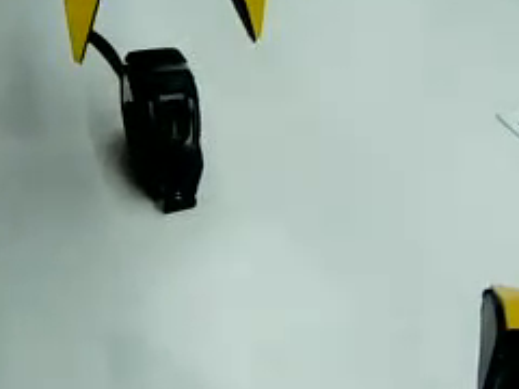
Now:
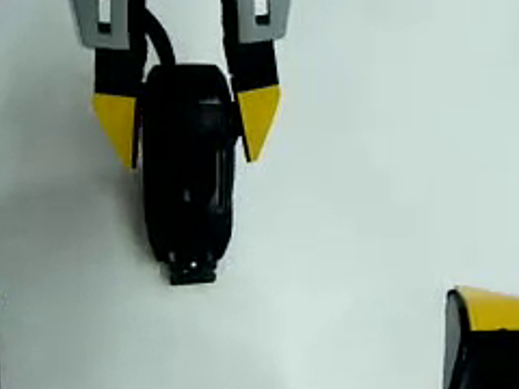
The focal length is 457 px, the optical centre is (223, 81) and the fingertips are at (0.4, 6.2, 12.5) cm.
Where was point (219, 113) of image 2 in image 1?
[184, 77]
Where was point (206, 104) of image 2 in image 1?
[173, 70]
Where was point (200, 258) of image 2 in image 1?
[182, 190]
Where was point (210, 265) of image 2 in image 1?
[191, 195]
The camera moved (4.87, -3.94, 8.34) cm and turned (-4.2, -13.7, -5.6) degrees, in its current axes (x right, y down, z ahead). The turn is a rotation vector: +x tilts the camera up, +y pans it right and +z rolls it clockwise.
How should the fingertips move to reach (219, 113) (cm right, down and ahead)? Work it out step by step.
In image 1: (184, 77)
Lens distortion: small
With the camera's turn undone = (184, 77) rotated by (4.2, 13.7, 5.6) degrees = (296, 45)
Disparity in x = 296 − 219 = 77 px
Pixels from centre = 296 − 223 = 73 px
Depth = (focal length × move right − pixels from centre × move ahead) ÷ disparity = (457 × 4.87 − 73 × 8.34) ÷ 77 = (2225.59 − 608.82) ÷ 77 = 1616.77 ÷ 77 = 21.0 cm
Right of the camera = (x − centre x) × depth ÷ focal length = (219 − 223) × 21.0 ÷ 457 = -0.2 cm
Down from the camera = (y − centre y) × depth ÷ focal length = (113 − 81) × 21.0 ÷ 457 = 1.5 cm
Offset = (right, down, depth) − fingertips = (-0.2, 1.5, 21.0) − (0.4, 6.2, 12.5) = (-0.6, -4.7, 8.5) cm
Is that point where the fingertips would close? no
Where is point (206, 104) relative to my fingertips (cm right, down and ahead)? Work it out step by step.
In image 1: (173, 70)
Lens distortion: small
With the camera's turn undone = (173, 70) rotated by (4.2, 13.7, 5.6) degrees = (286, 37)
Disparity in x = 286 − 206 = 80 px
Pixels from centre = 286 − 223 = 63 px
Depth = (focal length × move right − pixels from centre × move ahead) ÷ disparity = (457 × 4.87 − 63 × 8.34) ÷ 80 = (2225.59 − 525.42) ÷ 80 = 1700.17 ÷ 80 = 21.3 cm
Right of the camera = (x − centre x) × depth ÷ focal length = (206 − 223) × 21.3 ÷ 457 = -0.8 cm
Down from the camera = (y − centre y) × depth ÷ focal length = (104 − 81) × 21.3 ÷ 457 = 1.1 cm
Offset = (right, down, depth) − fingertips = (-0.8, 1.1, 21.3) − (0.4, 6.2, 12.5) = (-1.2, -5.1, 8.8) cm
Is that point where the fingertips would close? no
